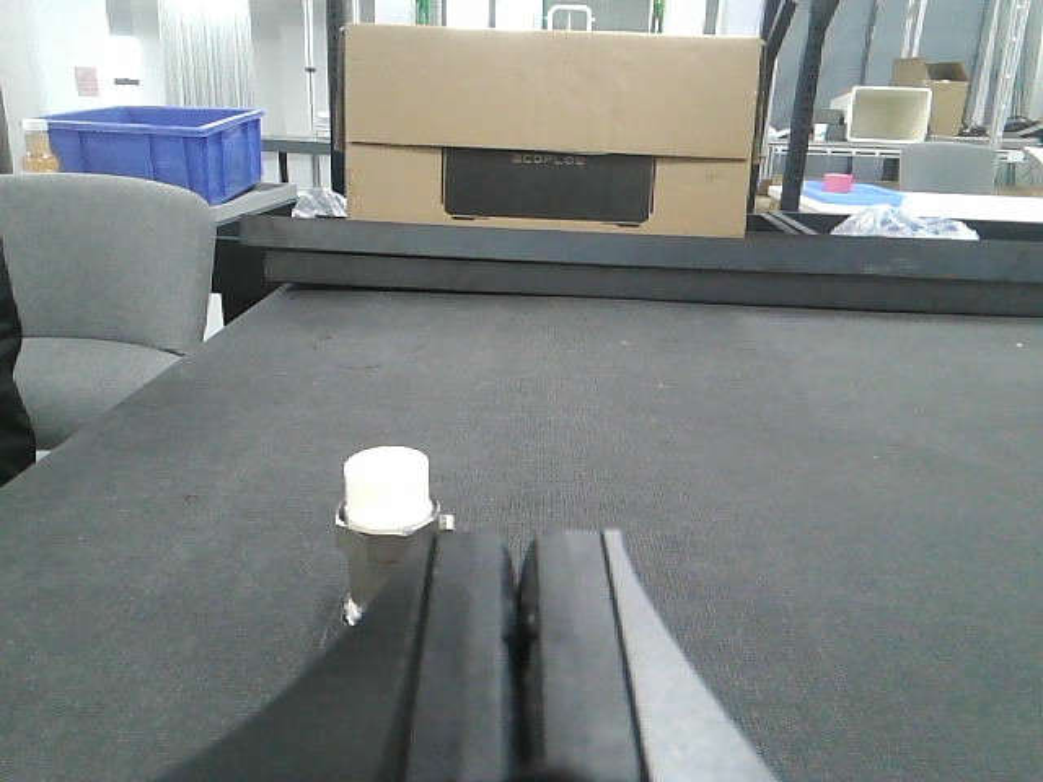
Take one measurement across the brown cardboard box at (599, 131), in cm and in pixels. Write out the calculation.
True size: about 44.5 cm
Edges: (347, 120), (751, 138)
Size in pixels = sqrt((751 - 347)^2 + (138 - 120)^2) = 404 px
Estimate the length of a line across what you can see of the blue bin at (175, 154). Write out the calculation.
True size: about 42.7 cm
Edges: (53, 151), (260, 157)
Size in pixels = sqrt((260 - 53)^2 + (157 - 151)^2) = 207 px
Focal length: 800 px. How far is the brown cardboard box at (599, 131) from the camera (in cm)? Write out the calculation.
Distance from the camera = focal length * true size / size in pixels = 800 * 44.5 / 404 = 88.1 cm
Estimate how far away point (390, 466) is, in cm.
30.6
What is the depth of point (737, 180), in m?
0.897
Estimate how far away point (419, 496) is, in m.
0.310
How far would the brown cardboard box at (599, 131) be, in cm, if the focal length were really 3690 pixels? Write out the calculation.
Distance from the camera = focal length * true size / size in pixels = 3690 * 44.5 / 404 = 406.4 cm
